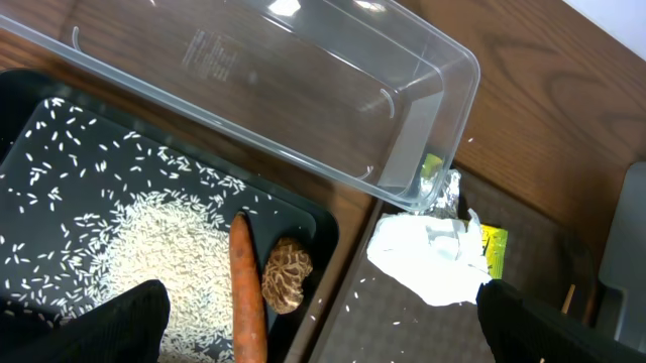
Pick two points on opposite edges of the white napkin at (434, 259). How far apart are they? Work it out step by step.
Physical size ≈ 10.8 cm
Edge pixels: (373, 263), (484, 256)
Size in pixels = √((484 - 373)² + (263 - 256)²) = 111 px
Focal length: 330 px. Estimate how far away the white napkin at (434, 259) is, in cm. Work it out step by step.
Depth = focal length × physical size / size in pixels = 330 × 10.8 / 111 = 32.1 cm
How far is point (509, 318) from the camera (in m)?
0.08
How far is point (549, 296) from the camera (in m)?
0.39
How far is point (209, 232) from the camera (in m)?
0.28
